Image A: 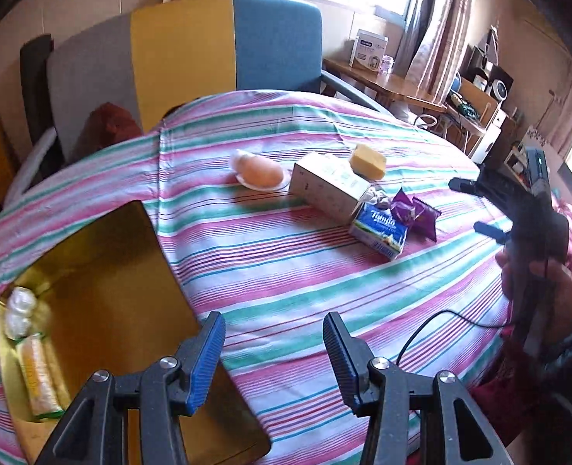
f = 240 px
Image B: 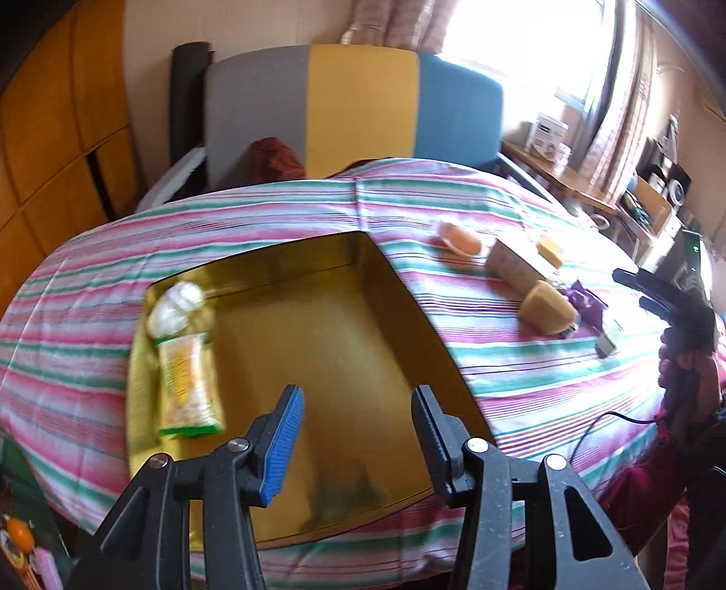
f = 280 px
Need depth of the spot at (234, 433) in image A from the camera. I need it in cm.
15.1 cm.
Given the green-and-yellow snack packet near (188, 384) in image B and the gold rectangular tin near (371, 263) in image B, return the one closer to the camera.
The green-and-yellow snack packet.
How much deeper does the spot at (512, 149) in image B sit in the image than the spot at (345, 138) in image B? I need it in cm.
17.3 cm.
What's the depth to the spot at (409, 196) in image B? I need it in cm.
48.4 cm.
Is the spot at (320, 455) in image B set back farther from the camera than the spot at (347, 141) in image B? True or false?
False.
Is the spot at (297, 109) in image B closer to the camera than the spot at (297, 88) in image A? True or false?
True.
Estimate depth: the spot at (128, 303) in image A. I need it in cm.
21.0 cm.
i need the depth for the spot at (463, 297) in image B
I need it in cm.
34.4 cm.
